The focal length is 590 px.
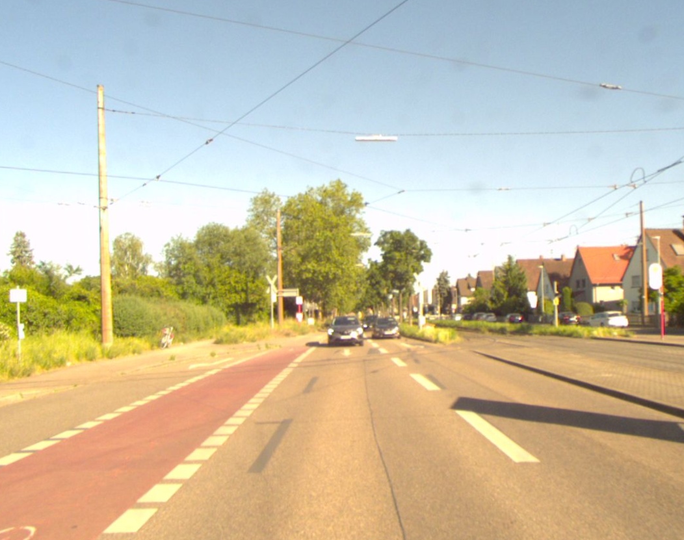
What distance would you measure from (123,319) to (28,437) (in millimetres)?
19176

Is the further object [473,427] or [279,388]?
[279,388]

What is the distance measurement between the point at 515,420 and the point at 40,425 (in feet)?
24.8

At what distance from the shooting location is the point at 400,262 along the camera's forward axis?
52670 millimetres

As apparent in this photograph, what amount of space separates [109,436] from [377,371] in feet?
30.0

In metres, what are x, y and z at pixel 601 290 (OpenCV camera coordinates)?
(32.34, 2.70, 73.40)

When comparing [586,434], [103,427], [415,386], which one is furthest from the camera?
[415,386]

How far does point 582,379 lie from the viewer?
12.9m

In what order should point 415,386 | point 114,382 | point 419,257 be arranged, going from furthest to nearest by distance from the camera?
point 419,257
point 114,382
point 415,386

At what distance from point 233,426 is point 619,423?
18.7ft

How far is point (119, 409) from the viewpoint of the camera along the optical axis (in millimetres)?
10885

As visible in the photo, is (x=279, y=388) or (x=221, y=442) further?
(x=279, y=388)

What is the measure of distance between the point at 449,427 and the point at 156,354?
720 inches

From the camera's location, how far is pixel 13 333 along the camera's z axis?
75.4 ft

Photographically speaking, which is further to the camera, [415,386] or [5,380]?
[5,380]

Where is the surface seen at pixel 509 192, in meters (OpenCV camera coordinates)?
(5.12, -2.32, 18.22)

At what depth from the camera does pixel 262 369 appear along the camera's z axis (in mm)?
17832

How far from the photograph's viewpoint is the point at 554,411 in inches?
369

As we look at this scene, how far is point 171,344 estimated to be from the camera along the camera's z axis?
95.8 ft

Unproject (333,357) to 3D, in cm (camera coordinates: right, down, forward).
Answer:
(-29, 332, 2213)

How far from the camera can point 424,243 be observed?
5341 cm

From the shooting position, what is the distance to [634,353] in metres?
19.9

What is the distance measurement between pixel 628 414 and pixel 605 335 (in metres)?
23.4
